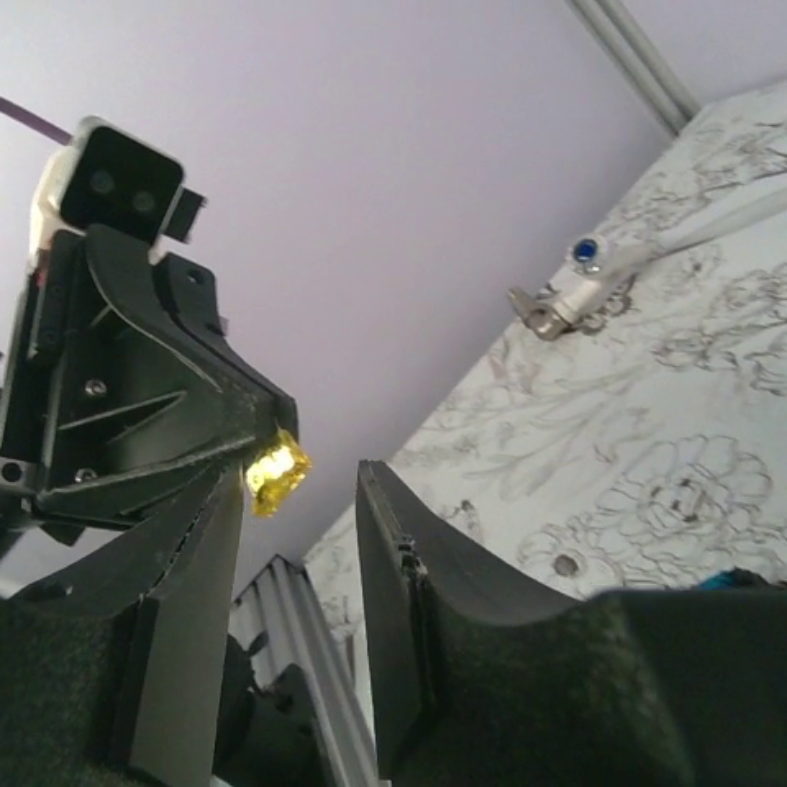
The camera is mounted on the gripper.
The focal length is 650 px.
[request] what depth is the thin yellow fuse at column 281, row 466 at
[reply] That's 14.8 cm.
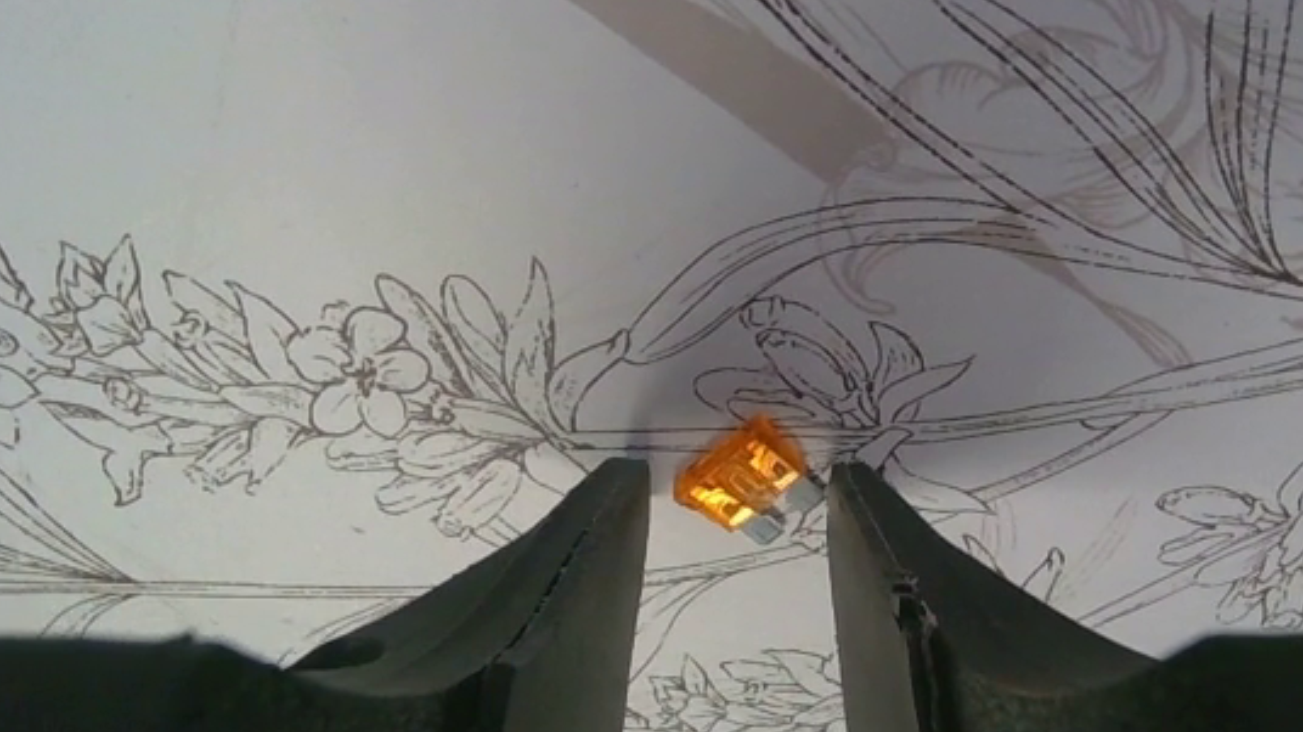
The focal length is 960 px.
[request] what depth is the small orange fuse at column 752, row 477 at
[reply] That's 14.7 cm.
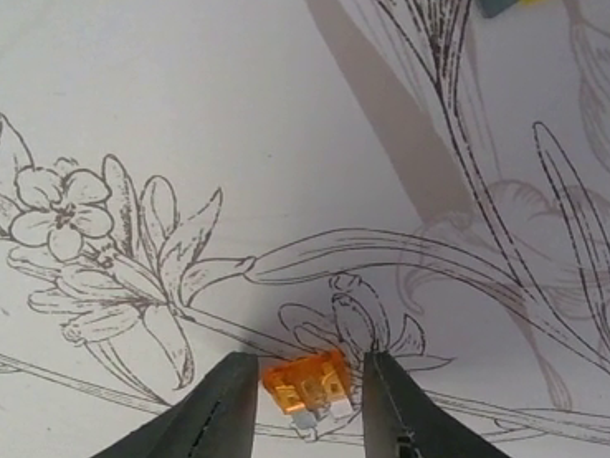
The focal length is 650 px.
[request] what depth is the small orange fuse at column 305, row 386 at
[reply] That's 14.8 cm.
